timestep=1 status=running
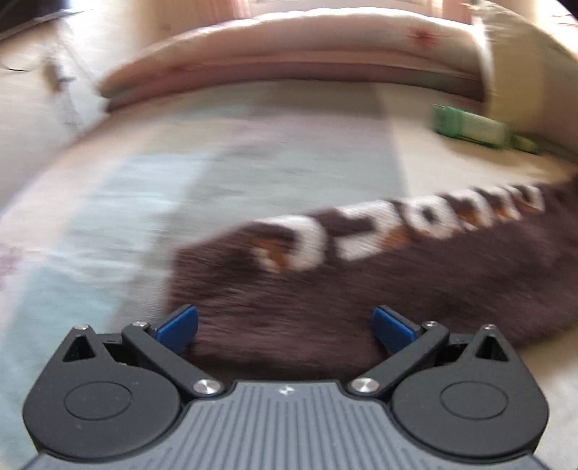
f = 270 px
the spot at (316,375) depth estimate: 13.0 centimetres
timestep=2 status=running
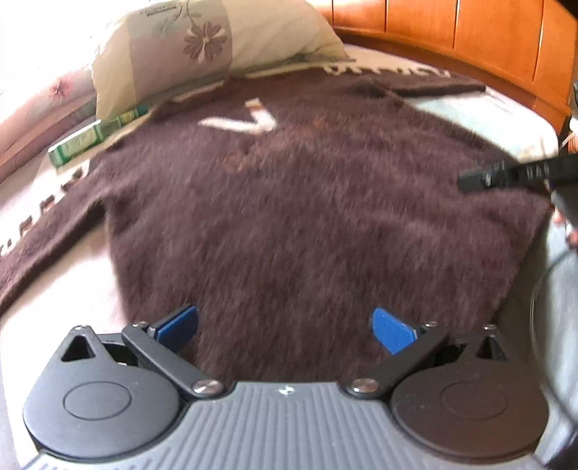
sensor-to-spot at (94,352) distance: 6.6 centimetres
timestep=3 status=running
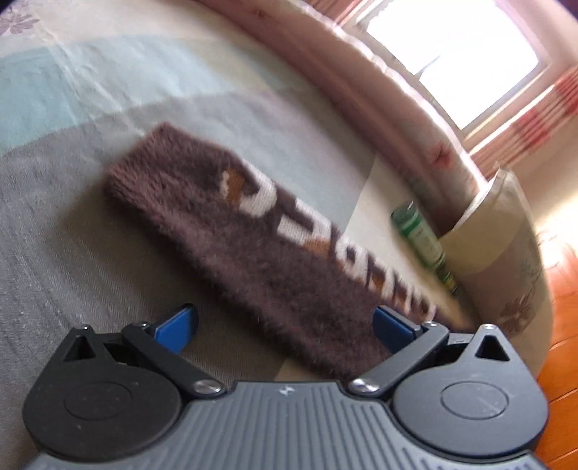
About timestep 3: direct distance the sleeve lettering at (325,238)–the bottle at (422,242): 27.9 centimetres
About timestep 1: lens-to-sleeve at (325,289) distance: 16.7 centimetres
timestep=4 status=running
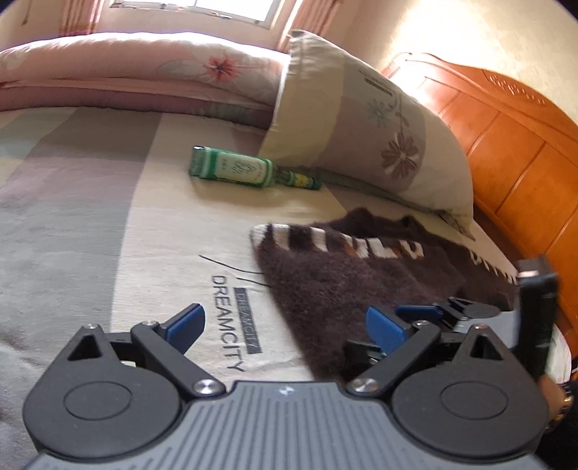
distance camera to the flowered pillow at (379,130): 48.7 centimetres
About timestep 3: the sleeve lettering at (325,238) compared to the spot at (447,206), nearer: the sleeve lettering at (325,238)
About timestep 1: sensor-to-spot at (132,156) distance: 38.2 centimetres
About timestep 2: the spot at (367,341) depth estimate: 14.7 centimetres
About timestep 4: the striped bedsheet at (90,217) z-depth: 25.2 centimetres
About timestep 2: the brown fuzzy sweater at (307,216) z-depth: 21.0 centimetres
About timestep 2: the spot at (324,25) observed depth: 53.6 centimetres
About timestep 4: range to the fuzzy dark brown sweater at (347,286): 28.3 centimetres
